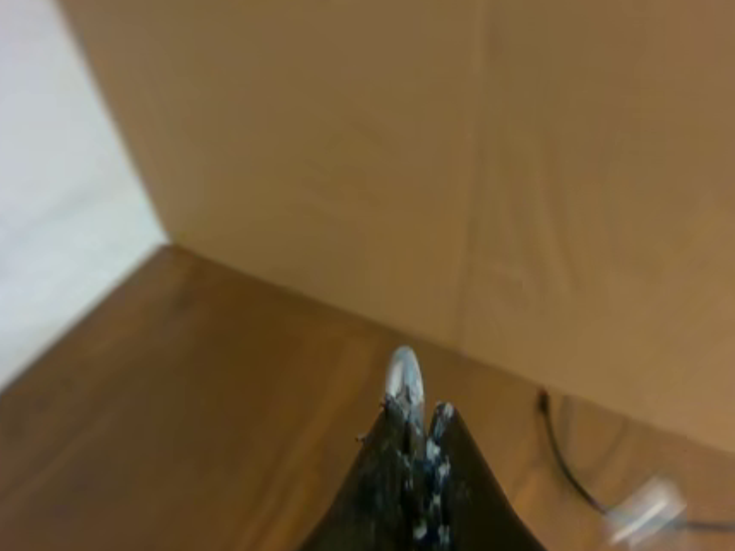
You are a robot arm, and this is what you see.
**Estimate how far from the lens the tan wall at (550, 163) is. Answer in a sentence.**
The tan wall at (550, 163) lies at roughly 15 inches from the camera.

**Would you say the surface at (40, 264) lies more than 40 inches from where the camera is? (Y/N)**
N

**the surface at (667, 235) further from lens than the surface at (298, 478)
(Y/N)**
N

